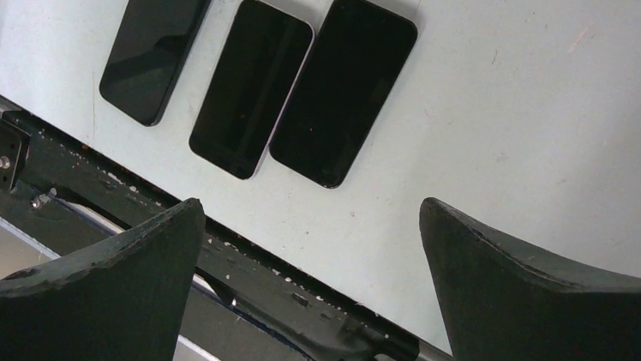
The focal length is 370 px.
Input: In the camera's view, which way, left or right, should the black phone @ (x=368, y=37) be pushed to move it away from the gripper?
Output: right
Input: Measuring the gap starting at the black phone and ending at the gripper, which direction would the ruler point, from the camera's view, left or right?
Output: left
